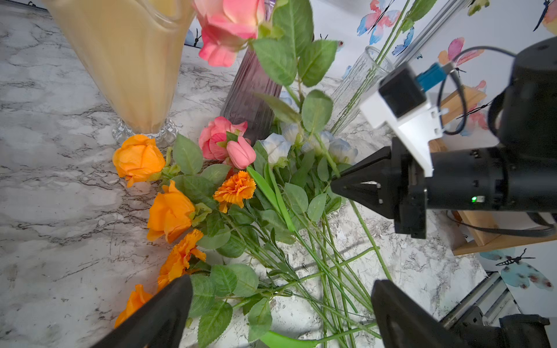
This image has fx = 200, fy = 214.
(1) To put a marker next to the orange marigold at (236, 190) on the side nearest the orange rose at (138, 160), should it go on the right or left of the orange marigold in the photo?
Solution: Left
(2) If a horizontal line sweeps up the photo from its bottom edge, which would it touch first, the orange marigold or the creamy yellow vase?
Solution: The orange marigold
(3) If I tell the robot to shift its gripper leftward in the camera frame, will that help it reach the creamy yellow vase?
Solution: Yes
(4) A list sorted from nearest to farthest from the camera puts the orange marigold before the creamy yellow vase. Is that order correct or wrong?
Solution: Wrong
(5) If the image centre were the origin and the x-axis pointed right, would the orange rose at (138, 160)'s x value be negative or positive?
Solution: Negative
(6) With left and right reversed by mistake, which of the creamy yellow vase or the orange marigold would be picked as 'the one on the left'?
Solution: The orange marigold
